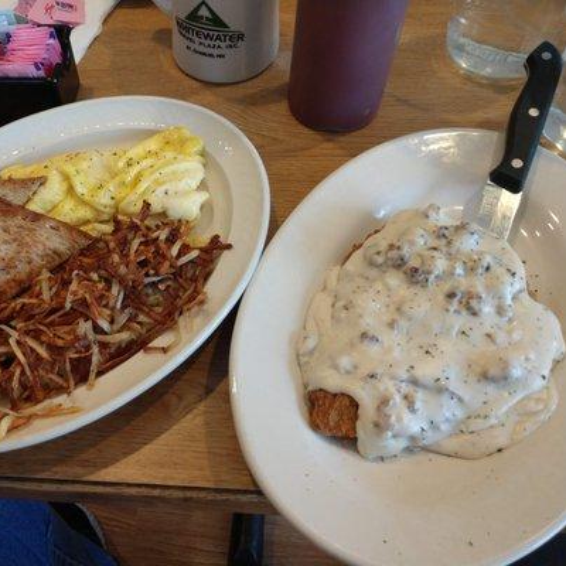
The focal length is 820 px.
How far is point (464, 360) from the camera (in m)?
0.450
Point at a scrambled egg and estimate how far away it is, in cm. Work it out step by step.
Pixel: (120, 181)
Opposite edges: (2, 177), (203, 170)
Span in the image = sqrt((203 - 2)^2 + (177 - 170)^2) = 201 px
Real span ≈ 13.6 cm
Distance = focal length * real span / span in the image = 820 * 13.6 / 201 = 55.5 cm
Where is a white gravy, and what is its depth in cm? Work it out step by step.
Pixel: (432, 341)
Opposite edges: (330, 273), (548, 415)
Span in the image = sqrt((548 - 330)^2 + (415 - 273)^2) = 260 px
Real span ≈ 14.5 cm
Distance = focal length * real span / span in the image = 820 * 14.5 / 260 = 45.7 cm
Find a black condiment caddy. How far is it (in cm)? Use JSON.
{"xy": [16, 92], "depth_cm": 60.0}
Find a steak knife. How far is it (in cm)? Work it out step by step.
Pixel: (520, 143)
Opposite edges: (490, 232), (551, 44)
Span in the image = sqrt((551 - 490)^2 + (232 - 44)^2) = 198 px
Real span ≈ 12.5 cm
Distance = focal length * real span / span in the image = 820 * 12.5 / 198 = 51.8 cm
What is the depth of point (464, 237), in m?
0.481
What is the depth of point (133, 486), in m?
0.454
